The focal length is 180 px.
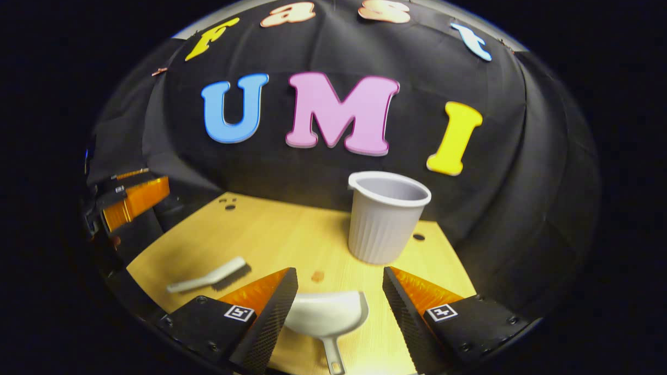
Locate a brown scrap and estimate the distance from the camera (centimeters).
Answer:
(317, 276), 41.4 centimeters

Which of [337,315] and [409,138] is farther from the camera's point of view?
[409,138]

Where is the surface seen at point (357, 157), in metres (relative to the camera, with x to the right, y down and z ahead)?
(0.085, -0.122, 0.602)

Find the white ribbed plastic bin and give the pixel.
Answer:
(386,221)

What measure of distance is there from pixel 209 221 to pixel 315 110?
0.659 meters

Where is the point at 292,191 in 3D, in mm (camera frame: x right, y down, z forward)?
(-178, 17, 746)

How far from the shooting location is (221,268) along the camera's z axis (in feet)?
1.063

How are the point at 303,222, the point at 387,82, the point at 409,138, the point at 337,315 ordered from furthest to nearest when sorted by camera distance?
the point at 303,222, the point at 409,138, the point at 387,82, the point at 337,315

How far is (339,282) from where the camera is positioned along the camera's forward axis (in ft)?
1.309

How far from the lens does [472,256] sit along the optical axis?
571 millimetres

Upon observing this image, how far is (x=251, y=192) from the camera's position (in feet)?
2.564

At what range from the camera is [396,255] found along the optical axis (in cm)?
45.5

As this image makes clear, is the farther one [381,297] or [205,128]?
[205,128]

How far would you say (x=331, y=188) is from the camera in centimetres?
70.0

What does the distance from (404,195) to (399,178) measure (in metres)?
0.069

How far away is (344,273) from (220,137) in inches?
30.05

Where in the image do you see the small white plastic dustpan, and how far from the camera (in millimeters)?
(326, 318), 284 millimeters

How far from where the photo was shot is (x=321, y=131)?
56.7 cm

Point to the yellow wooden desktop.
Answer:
(274, 234)

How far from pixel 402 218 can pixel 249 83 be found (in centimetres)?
71.0

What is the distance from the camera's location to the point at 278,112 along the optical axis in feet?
1.789
